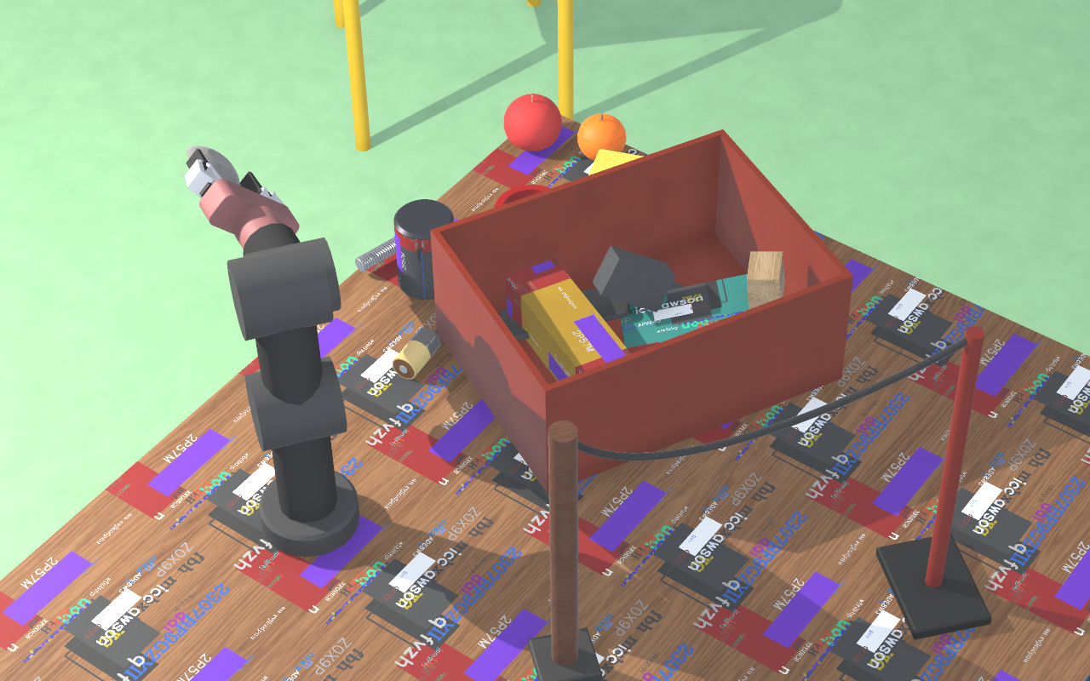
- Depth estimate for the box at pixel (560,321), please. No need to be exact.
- about 2.7 m
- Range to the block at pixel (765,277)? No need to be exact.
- about 2.7 m
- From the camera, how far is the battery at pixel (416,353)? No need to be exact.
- about 2.8 m
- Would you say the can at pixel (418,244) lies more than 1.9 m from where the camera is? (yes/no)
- yes
